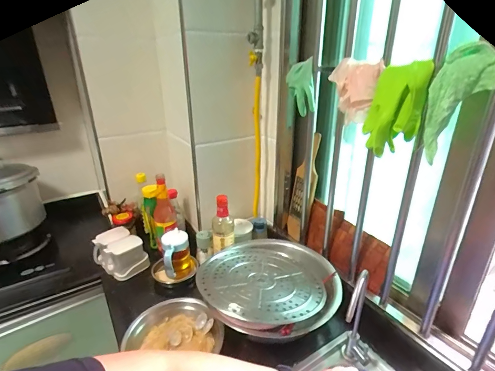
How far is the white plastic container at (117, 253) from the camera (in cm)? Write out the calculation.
Opposite edges: (107, 230), (131, 277)
True size ≈ 17.2 cm
Size in the image = √((131 - 107)² + (277 - 230)²) = 53 px
Focal length ≈ 290 px
Distance = focal length × true size / size in the image = 290 × 17.2 / 53 = 94.1 cm
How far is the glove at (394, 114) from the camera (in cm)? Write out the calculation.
Opposite edges: (412, 61), (381, 156)
True size ≈ 18.5 cm
Size in the image = √((412 - 381)² + (156 - 61)²) = 100 px
Distance = focal length × true size / size in the image = 290 × 18.5 / 100 = 53.6 cm
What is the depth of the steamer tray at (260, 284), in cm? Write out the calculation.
Opposite edges: (197, 288), (343, 289)
True size ≈ 36.8 cm
Size in the image = √((343 - 197)² + (289 - 288)²) = 146 px
Distance = focal length × true size / size in the image = 290 × 36.8 / 146 = 73.1 cm
